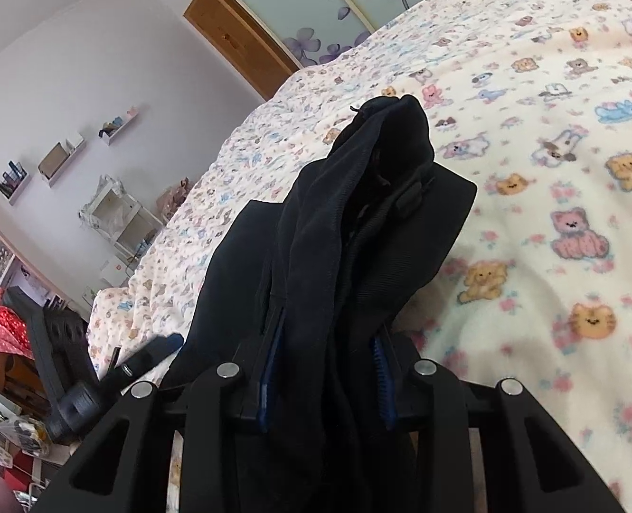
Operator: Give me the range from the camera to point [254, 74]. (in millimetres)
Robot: Depth: 2866 mm.
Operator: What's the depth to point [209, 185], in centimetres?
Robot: Estimated at 82 cm.
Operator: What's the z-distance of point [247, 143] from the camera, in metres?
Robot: I'd estimate 0.87 m.
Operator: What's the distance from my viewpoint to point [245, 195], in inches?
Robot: Estimated at 22 in.
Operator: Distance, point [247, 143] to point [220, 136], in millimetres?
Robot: roughly 2290 mm
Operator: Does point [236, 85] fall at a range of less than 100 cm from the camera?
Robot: no
